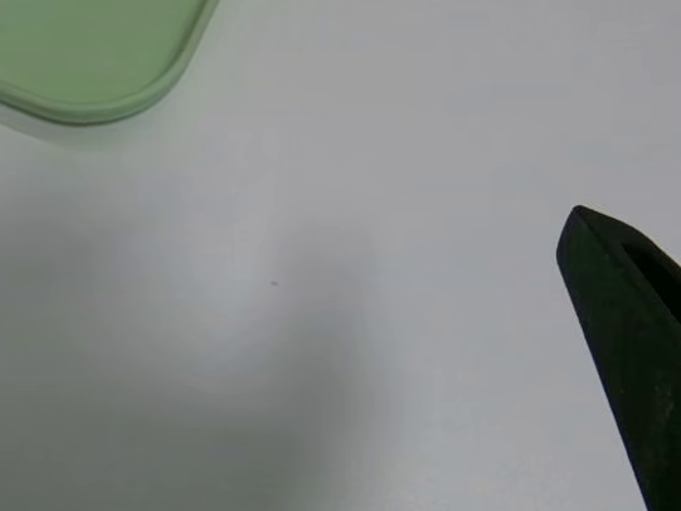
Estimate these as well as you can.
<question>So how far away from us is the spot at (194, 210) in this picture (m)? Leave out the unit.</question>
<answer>0.233</answer>
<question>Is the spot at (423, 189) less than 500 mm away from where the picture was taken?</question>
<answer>yes</answer>
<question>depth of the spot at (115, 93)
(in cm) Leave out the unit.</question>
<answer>23.9</answer>
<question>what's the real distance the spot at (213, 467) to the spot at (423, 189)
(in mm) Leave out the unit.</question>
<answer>103</answer>
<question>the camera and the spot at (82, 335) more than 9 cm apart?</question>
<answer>yes</answer>
